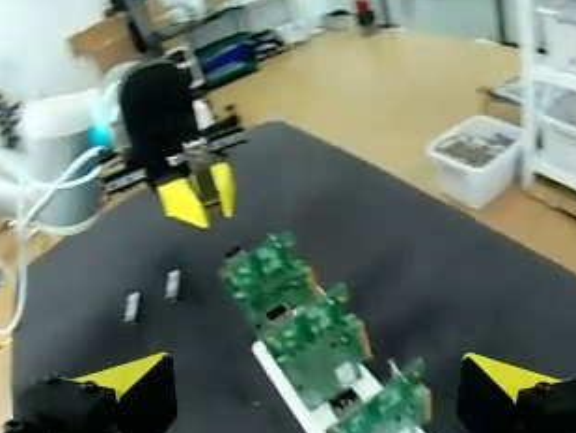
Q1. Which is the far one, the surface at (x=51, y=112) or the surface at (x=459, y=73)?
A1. Of the surface at (x=51, y=112) and the surface at (x=459, y=73), the more distant from the viewpoint is the surface at (x=459, y=73).

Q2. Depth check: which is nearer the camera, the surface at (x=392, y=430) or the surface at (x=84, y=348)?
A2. Out of the surface at (x=392, y=430) and the surface at (x=84, y=348), closest to the camera is the surface at (x=392, y=430).

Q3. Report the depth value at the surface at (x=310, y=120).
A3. From the lens, the surface at (x=310, y=120) is about 2.459 m away.

